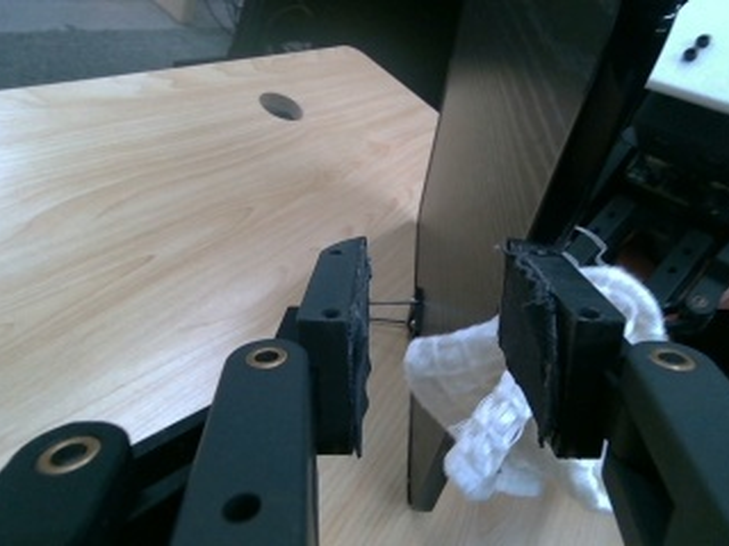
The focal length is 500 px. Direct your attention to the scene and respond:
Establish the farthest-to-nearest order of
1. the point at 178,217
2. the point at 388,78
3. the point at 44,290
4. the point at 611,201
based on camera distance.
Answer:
the point at 388,78 > the point at 178,217 > the point at 44,290 > the point at 611,201

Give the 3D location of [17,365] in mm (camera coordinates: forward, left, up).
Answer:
(265, 181, -48)

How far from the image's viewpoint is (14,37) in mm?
1432

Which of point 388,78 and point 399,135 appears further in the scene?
point 388,78

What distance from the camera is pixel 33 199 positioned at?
33.5 cm

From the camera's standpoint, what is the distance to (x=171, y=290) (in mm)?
333

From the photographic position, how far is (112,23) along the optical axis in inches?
66.01

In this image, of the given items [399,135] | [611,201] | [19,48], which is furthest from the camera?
[19,48]

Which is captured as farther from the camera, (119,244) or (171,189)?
(171,189)

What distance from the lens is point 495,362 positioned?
147mm

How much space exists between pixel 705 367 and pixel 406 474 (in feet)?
0.90

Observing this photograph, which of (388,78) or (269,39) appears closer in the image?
(388,78)

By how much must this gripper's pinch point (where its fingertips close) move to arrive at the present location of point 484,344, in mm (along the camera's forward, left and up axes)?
(37, -21, -20)

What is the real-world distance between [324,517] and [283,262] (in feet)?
0.62

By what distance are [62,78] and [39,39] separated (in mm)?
186

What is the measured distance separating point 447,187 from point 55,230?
0.854 ft

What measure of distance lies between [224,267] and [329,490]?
171mm

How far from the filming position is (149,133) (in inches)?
16.72

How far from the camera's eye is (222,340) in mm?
324

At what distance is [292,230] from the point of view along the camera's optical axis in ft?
1.37

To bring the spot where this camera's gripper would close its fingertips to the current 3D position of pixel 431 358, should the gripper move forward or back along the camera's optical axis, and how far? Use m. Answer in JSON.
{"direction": "forward", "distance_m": 0.048}

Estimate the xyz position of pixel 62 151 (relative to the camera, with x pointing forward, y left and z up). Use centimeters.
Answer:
(37.3, 22.2, 9.0)

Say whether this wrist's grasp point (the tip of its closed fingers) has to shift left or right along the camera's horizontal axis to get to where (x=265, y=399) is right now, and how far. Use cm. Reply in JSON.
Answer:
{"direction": "left", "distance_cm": 2.8}

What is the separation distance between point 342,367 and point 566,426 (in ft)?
0.12

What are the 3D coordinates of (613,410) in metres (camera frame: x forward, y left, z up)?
(0.074, -0.038, -0.021)

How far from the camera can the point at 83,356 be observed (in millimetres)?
282

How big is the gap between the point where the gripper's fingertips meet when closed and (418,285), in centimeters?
31.6
